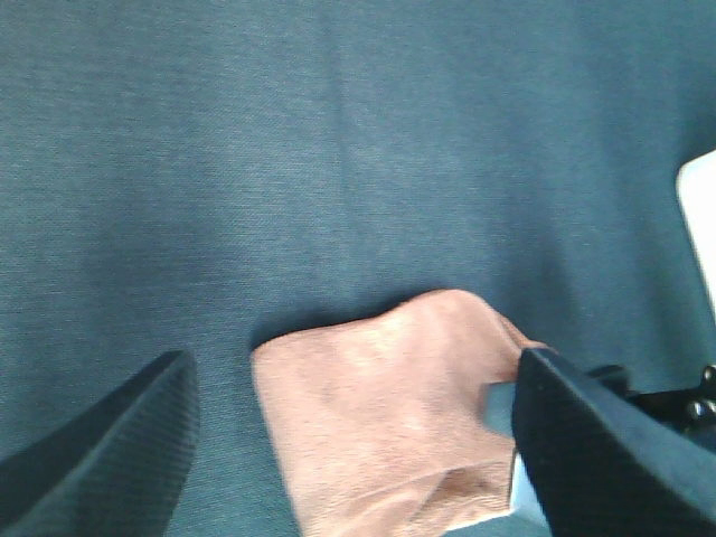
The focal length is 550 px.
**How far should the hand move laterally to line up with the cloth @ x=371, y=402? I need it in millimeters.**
12 to the right

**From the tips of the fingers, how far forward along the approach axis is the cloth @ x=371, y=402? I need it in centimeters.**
16.8

